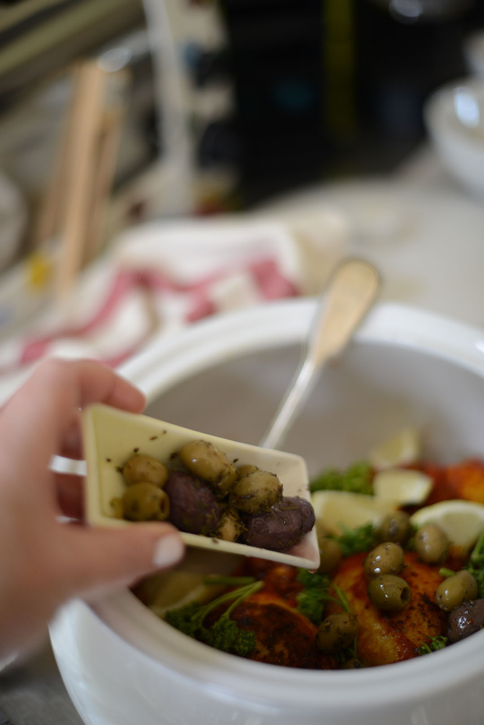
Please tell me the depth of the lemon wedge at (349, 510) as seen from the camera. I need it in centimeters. I'd estimate 54.4 cm.
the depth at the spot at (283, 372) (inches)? 23.5 in.
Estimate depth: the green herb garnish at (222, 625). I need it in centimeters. The green herb garnish at (222, 625) sits about 44.4 cm away.
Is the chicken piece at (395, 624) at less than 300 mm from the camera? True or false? false
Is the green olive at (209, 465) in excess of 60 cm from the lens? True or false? false
